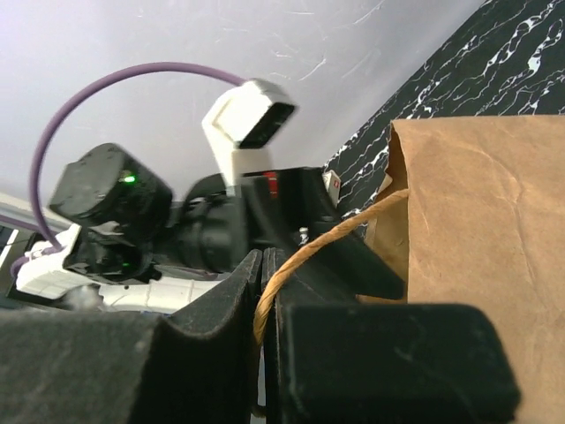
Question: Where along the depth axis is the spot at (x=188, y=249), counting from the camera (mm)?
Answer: around 243 mm

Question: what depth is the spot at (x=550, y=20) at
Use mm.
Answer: around 480 mm

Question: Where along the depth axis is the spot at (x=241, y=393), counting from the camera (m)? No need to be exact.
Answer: around 0.06 m

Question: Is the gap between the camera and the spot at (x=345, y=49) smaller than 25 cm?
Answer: no

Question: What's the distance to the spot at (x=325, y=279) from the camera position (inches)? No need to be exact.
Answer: around 8 in

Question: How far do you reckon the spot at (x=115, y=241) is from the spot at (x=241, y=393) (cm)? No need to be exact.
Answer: around 24 cm

